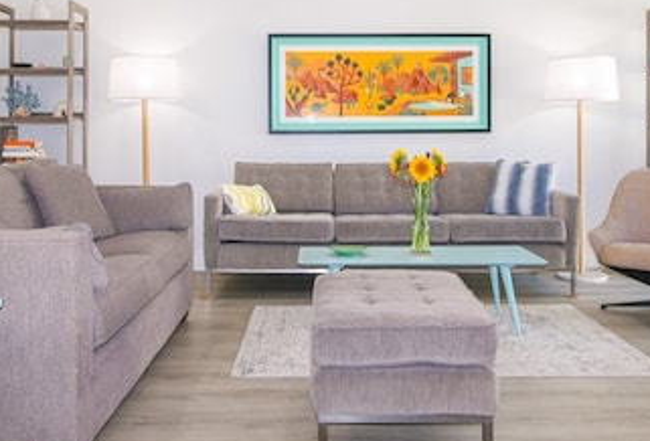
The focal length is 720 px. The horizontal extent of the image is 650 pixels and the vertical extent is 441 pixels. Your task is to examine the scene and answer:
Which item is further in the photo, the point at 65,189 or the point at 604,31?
the point at 604,31

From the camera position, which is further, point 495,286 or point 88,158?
point 88,158

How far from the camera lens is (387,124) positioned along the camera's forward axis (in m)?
5.39

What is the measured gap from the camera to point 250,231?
4524mm

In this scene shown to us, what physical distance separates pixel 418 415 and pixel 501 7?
157 inches

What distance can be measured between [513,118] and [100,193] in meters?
3.15

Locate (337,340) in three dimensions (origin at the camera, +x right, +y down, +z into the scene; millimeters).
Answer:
(36, 349, 2175)

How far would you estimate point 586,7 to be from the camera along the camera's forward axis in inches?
212

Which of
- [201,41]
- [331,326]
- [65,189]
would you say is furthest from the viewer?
[201,41]

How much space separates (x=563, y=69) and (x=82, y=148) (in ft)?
11.8

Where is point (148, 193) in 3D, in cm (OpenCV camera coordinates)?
(-97, -16, 396)

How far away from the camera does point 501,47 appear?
17.7 ft

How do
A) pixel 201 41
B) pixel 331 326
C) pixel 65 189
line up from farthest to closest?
pixel 201 41 → pixel 65 189 → pixel 331 326

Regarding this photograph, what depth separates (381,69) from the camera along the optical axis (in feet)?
17.5

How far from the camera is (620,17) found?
5388mm

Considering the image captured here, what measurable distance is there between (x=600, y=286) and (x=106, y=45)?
13.0 feet

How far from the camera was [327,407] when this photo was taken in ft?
7.25

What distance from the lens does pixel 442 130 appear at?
17.8 feet

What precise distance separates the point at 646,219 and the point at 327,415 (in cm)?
282

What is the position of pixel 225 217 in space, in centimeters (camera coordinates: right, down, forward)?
(-63, -3, 455)

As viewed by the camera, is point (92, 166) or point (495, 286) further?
point (92, 166)

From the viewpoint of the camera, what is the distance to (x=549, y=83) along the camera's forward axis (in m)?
5.08

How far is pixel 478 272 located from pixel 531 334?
1.46 m
